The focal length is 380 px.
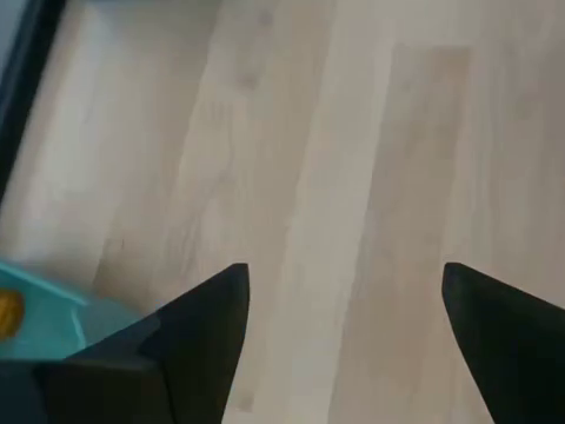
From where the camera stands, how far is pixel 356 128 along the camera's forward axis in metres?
0.245

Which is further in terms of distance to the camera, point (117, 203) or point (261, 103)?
point (117, 203)

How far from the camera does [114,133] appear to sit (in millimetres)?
310

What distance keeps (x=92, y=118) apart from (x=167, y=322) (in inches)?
11.70

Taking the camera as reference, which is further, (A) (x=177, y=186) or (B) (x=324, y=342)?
(A) (x=177, y=186)

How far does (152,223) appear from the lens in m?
0.282

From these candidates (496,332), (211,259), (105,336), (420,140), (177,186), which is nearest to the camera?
(496,332)

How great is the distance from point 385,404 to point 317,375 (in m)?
0.042

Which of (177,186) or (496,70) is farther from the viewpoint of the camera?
(177,186)

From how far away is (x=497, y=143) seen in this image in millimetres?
214

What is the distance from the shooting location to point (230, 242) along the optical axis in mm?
259

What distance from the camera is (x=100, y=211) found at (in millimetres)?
299

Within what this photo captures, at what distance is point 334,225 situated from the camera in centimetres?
23.7

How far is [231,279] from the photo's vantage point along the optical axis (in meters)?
0.096

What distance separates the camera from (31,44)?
13.40 inches

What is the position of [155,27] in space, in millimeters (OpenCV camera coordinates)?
(-102, -150, 318)

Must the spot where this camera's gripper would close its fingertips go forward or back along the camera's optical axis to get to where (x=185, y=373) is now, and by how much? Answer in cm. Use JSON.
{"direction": "back", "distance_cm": 4.0}

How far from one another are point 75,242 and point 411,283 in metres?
0.247

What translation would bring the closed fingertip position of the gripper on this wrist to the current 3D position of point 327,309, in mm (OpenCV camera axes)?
(8, 39, 120)

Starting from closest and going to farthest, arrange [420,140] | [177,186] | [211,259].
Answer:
1. [420,140]
2. [211,259]
3. [177,186]

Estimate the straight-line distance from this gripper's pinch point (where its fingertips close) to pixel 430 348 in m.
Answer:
0.128

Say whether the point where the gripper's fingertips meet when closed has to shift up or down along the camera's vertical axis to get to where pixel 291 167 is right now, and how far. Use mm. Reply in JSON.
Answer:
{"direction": "up", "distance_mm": 49}

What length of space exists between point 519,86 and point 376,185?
0.339 ft

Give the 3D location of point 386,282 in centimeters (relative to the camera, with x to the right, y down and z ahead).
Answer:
(6.2, 4.1, 22.0)

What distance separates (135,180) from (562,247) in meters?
0.282

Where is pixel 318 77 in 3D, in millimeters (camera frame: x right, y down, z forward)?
(25, -92, 261)

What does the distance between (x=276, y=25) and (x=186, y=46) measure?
0.243 feet
